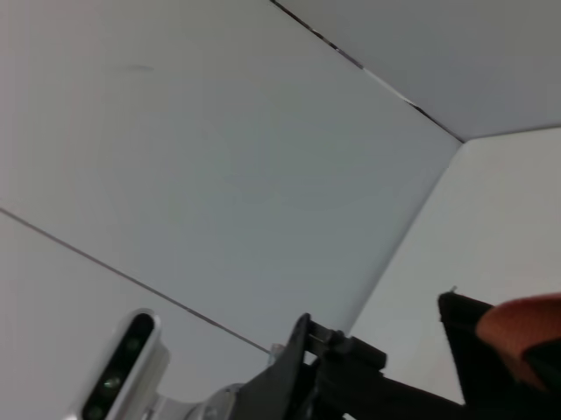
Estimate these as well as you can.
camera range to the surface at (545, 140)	0.613 meters
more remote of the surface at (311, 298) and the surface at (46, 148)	The surface at (311, 298)
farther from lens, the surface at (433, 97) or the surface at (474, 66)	The surface at (433, 97)
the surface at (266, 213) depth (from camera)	0.709 meters
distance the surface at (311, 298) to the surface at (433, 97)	0.316 meters
